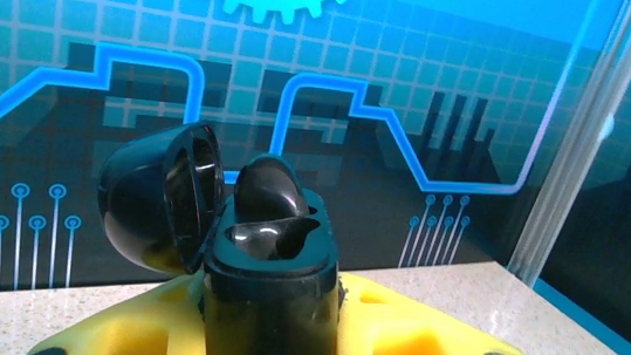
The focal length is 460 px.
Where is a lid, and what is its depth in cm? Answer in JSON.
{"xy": [162, 186], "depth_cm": 7.3}
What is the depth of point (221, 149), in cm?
56.0
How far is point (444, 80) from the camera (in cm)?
64.7
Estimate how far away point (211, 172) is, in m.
0.097
